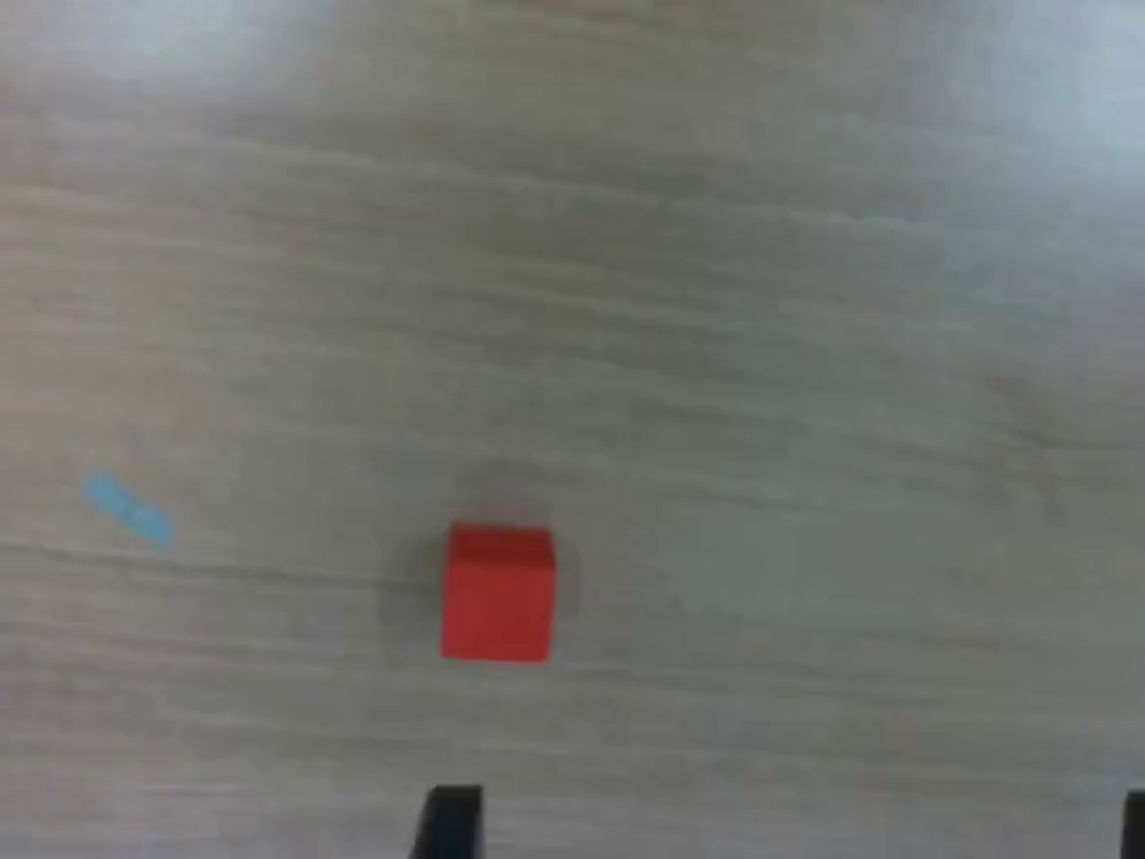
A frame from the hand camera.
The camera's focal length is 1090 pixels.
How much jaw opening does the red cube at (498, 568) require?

2.5 cm

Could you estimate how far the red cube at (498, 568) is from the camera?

25.1 cm

